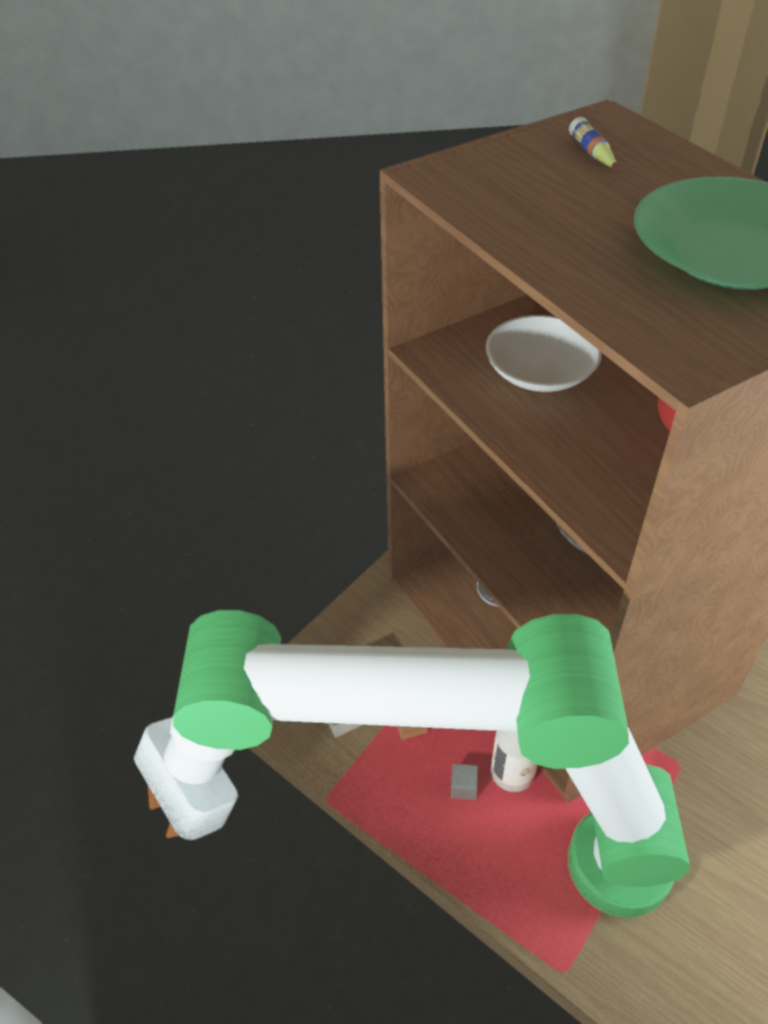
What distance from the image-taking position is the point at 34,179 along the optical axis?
3409 mm

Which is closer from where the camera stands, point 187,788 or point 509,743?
point 187,788

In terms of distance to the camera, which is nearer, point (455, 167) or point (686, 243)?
point (686, 243)

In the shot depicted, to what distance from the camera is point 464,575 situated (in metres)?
1.21

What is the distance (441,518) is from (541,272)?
395 millimetres

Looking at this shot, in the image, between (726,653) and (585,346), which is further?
(726,653)

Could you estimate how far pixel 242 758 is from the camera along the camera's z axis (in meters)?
1.78

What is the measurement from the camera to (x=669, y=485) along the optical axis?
0.63 meters

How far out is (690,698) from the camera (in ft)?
3.25

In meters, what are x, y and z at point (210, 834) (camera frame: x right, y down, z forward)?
(-0.160, 0.297, 0.826)

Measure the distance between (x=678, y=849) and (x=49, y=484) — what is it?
1.90 m

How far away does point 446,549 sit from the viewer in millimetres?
1238

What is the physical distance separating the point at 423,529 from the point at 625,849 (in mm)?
485

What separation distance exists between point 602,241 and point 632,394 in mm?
204

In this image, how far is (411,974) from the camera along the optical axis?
4.943 feet

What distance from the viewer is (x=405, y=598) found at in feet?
3.92

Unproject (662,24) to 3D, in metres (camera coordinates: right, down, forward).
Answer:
(0.906, -1.586, 2.921)
